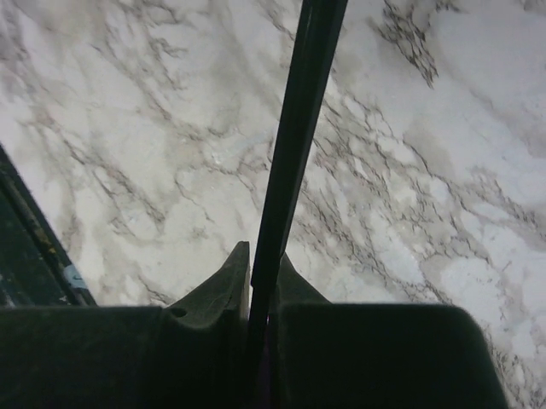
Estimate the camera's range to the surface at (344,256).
In this image, the depth of the surface at (344,256) is roughly 11.7 inches.
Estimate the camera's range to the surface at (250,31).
In this image, the depth of the surface at (250,31) is roughly 10.9 inches.
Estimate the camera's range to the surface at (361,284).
In this image, the depth of the surface at (361,284) is roughly 11.7 inches.
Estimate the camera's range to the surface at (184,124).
In this image, the depth of the surface at (184,124) is roughly 11.9 inches.
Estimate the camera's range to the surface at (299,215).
In this image, the depth of the surface at (299,215) is roughly 11.7 inches.
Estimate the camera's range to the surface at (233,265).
In this image, the depth of the surface at (233,265) is roughly 4.4 inches.
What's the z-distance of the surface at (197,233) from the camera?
The surface at (197,233) appears at a camera distance of 12.5 inches.
